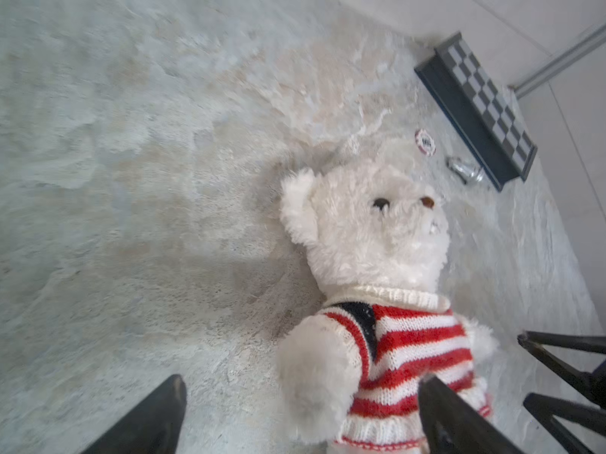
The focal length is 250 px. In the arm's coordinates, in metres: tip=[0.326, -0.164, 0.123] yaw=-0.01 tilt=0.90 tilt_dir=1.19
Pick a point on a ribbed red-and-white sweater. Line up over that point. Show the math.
Ribbed red-and-white sweater: at (400, 328)
Going straight down, the gripper lands at: (233, 365)
Gap right in the picture: about 0.084 m
Gap up in the picture: about 0.023 m
Picture right, in the arm's axes = (cos(yaw), sin(yaw)) = (cos(-0.01), sin(-0.01)) = (1.000, -0.010)
Picture up, in the arm's axes = (-sin(yaw), cos(yaw)) = (0.010, 1.000)
Move = gap right * picture right + gap up * picture up = 0.084 * (1.000, -0.010) + 0.023 * (0.010, 1.000) = (0.084, 0.022) m
Target = tip + move = (0.326, -0.164) + (0.084, 0.022) = (0.410, -0.142) m
Distance to move = sqrt(0.084^2 + 0.022^2) = 0.087 m
Lined up already (within 0.02 m)? 0.087 >= 0.02, so no
